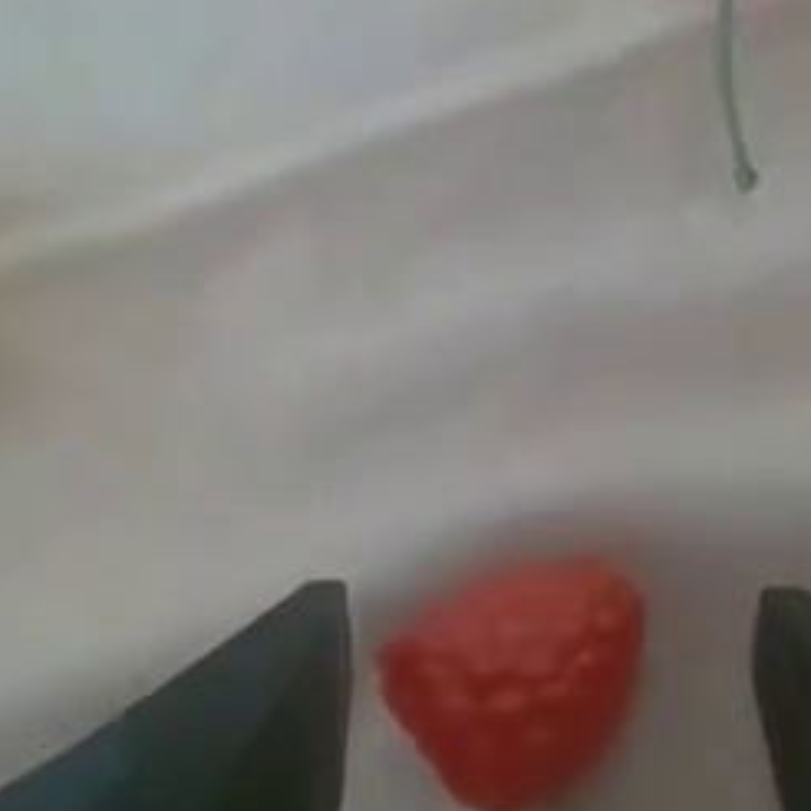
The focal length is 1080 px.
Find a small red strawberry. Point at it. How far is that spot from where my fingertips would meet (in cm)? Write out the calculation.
Where the fingertips would meet: pixel (566, 654), depth: about 10.9 cm
Small red strawberry: pixel (519, 680), depth: about 10.5 cm
Forward = object depth - fingertip depth = 10.5 - 10.9 = -0.4 cm
Right of the fingertips: about -0.5 cm
Down from the fingertips: about 0.2 cm
Total distance = sqrt(forward^2 + right^2 + down^2) = sqrt((-0.4)^2 + (-0.5)^2 + 0.2^2) = 0.7 cm
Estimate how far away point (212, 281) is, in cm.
14.1
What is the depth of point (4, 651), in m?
0.13
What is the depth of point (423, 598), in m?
0.12
